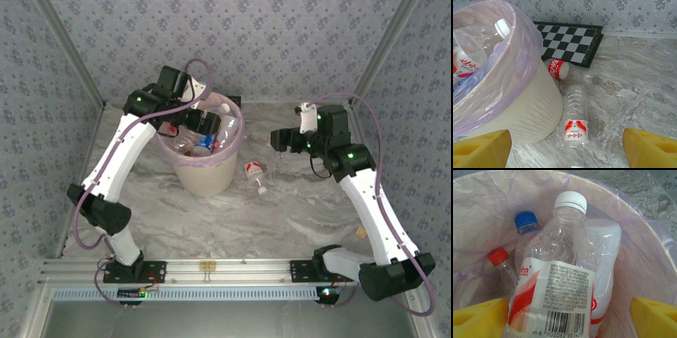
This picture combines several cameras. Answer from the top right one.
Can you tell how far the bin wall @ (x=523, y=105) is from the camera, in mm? The depth is 235 millimeters.
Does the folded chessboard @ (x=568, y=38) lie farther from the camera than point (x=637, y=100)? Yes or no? yes
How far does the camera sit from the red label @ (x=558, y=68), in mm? It's roughly 447 millimeters from the lens.
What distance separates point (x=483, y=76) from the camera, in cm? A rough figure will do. Somewhere near 16 centimeters.
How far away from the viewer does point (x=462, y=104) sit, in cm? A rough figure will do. 15 centimeters or so.
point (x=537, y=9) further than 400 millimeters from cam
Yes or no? yes
